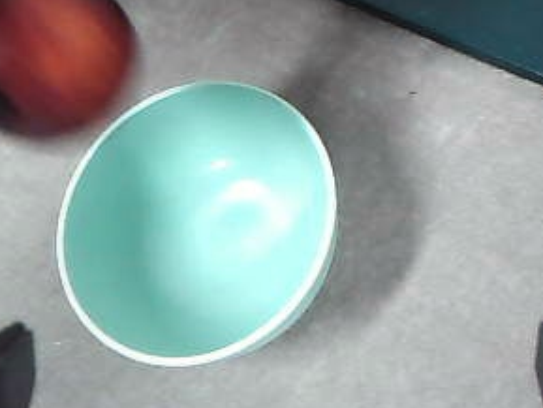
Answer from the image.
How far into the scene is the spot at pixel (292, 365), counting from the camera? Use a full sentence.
The spot at pixel (292, 365) has a depth from the camera of 14.4 inches.
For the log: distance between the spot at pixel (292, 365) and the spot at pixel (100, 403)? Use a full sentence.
The distance separating the spot at pixel (292, 365) and the spot at pixel (100, 403) is roughly 3.5 inches.
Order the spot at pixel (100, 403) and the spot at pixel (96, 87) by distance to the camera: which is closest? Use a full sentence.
Between the spot at pixel (100, 403) and the spot at pixel (96, 87), the lens is nearest to the spot at pixel (96, 87).
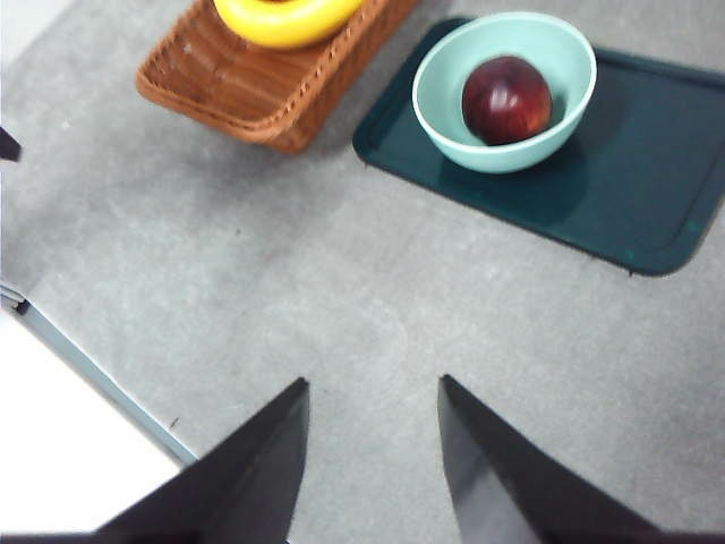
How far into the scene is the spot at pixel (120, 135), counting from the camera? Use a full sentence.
The spot at pixel (120, 135) has a depth from the camera of 21.1 inches.
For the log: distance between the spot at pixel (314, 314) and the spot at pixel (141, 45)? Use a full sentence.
The distance separating the spot at pixel (314, 314) and the spot at pixel (141, 45) is roughly 17.0 inches.
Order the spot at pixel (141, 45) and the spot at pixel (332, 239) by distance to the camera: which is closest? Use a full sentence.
Between the spot at pixel (141, 45) and the spot at pixel (332, 239), the lens is nearest to the spot at pixel (332, 239).
